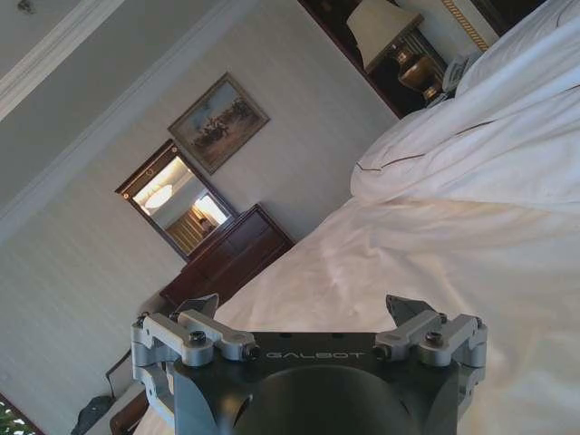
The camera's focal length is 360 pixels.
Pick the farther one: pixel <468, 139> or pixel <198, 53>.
Pixel <198, 53>.
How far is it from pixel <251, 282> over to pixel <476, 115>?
1.09 m.
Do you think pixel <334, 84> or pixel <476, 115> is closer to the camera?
Pixel <476, 115>.
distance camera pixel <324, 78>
3.40 m.
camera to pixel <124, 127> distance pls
3.40 m.
